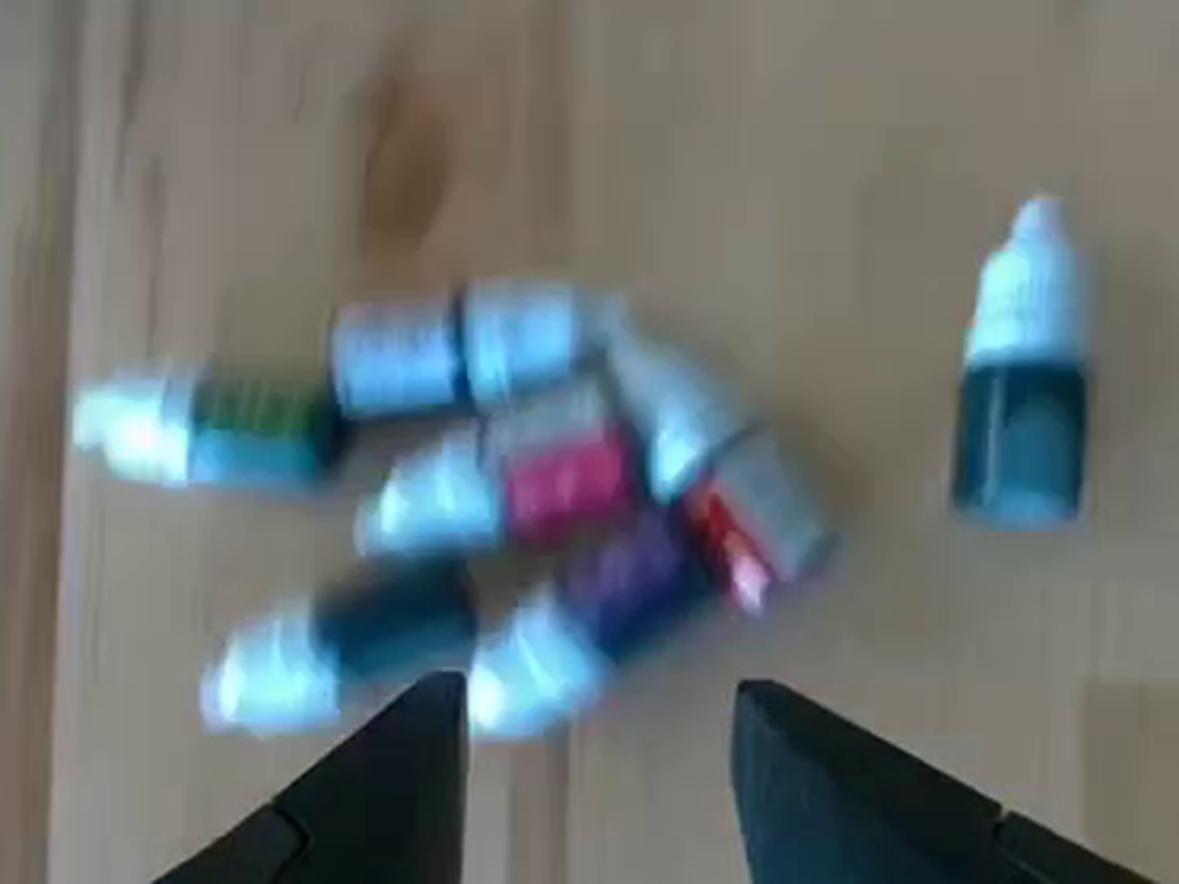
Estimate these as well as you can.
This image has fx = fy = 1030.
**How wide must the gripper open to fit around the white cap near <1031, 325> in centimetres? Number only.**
1.6

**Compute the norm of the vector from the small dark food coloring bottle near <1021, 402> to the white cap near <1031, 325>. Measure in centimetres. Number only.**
1.3

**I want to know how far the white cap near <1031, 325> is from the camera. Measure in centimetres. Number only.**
15.9

